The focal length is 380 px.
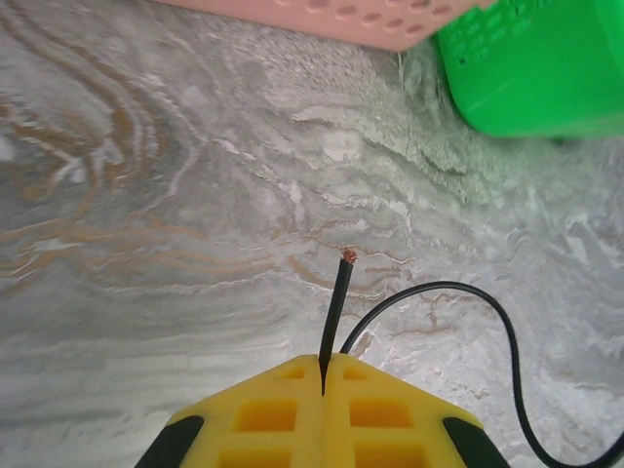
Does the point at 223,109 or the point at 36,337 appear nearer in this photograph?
the point at 36,337

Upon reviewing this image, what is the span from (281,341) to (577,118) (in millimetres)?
173

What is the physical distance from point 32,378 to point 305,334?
3.40 inches

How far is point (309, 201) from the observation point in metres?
0.161

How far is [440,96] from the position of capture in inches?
8.95

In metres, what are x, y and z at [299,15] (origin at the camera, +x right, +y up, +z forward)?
(-0.007, 0.090, 0.155)

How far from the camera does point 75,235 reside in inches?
4.39

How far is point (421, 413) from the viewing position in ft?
0.211

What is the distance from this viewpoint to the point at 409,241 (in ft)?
0.628

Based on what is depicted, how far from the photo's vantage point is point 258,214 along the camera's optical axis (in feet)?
0.481

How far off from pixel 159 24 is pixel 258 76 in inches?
1.58

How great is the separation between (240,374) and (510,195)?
21.2cm

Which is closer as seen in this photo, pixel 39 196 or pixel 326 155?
pixel 39 196

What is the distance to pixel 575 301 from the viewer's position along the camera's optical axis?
28.1cm

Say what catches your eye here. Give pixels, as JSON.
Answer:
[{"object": "cable", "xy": [334, 312]}]

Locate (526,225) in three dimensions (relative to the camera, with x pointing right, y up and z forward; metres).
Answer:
(0.144, 0.006, 0.260)

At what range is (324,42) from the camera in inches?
7.12

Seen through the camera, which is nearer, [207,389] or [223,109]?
[207,389]
